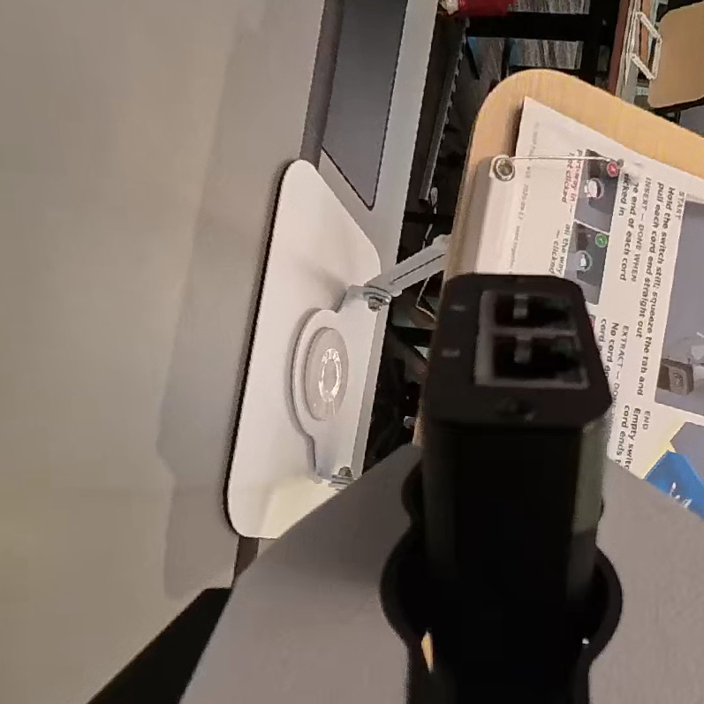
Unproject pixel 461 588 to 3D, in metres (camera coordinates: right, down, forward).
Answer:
(0.013, 0.029, 0.081)

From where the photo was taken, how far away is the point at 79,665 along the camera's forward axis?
0.32 m

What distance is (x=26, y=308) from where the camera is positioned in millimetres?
295

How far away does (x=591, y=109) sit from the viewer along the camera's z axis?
0.42 metres

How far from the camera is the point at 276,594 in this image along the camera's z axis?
0.299 feet

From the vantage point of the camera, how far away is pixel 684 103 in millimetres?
2557

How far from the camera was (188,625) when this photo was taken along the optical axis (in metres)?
0.09

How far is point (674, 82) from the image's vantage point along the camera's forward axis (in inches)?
102.61

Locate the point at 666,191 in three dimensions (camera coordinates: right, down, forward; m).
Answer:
(0.185, -0.091, 0.418)

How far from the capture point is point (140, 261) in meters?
0.35

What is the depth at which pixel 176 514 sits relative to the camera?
1.236 feet

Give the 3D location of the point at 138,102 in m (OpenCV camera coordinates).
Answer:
(-0.080, -0.094, 0.348)
